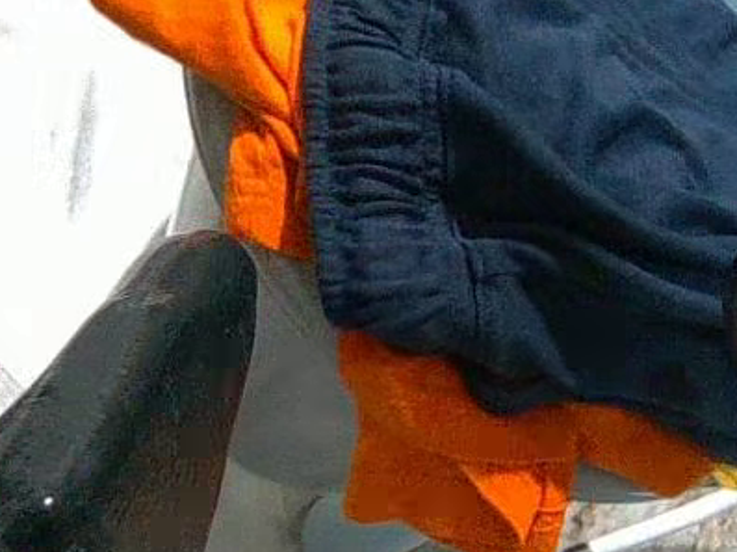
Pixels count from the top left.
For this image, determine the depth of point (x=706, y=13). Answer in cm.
36.9 cm

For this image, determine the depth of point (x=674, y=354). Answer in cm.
21.5 cm

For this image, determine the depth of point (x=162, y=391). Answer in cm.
7.1 cm

